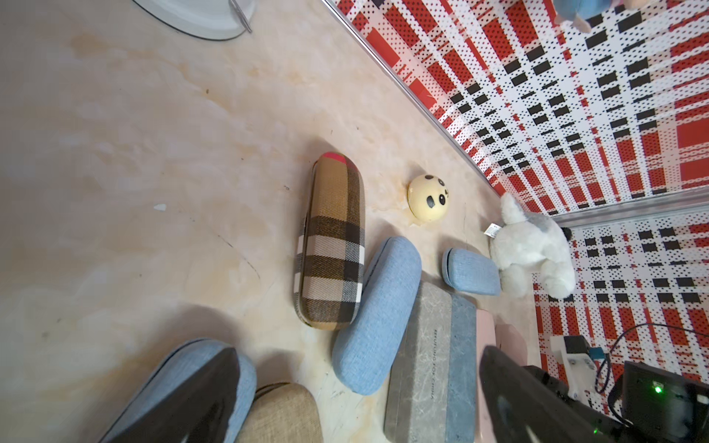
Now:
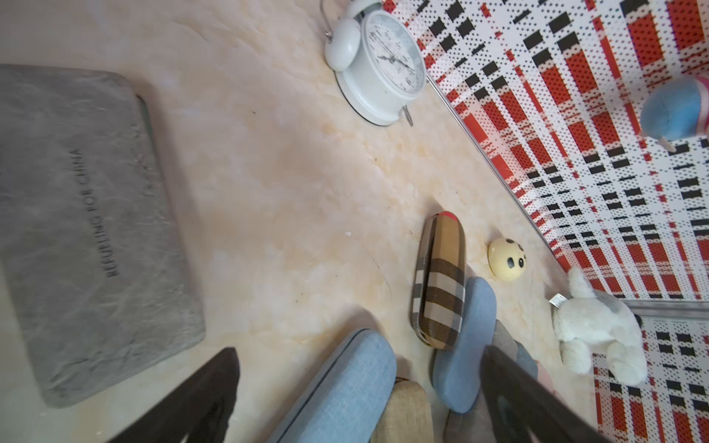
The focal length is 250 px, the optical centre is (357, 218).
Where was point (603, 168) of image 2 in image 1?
[525, 77]
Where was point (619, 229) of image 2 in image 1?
[547, 145]
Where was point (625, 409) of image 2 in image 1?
[561, 315]
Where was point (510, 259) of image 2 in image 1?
[429, 198]
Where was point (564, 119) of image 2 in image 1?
[476, 18]
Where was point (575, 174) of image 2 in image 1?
[498, 89]
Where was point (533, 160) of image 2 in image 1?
[454, 79]
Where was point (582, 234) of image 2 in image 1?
[513, 157]
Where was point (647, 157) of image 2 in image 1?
[567, 55]
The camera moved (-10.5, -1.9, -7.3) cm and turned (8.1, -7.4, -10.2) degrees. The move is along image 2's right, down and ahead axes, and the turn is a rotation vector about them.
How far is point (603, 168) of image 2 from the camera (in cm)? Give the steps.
Same point in image 1: (525, 77)
Lens distortion: small, but non-square pixels can throw off triangulation
Estimated depth ≈ 49.1 cm
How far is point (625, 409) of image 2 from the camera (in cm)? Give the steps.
Same point in image 1: (561, 315)
Lens distortion: small, but non-square pixels can throw off triangulation
Estimated depth ≈ 61.7 cm
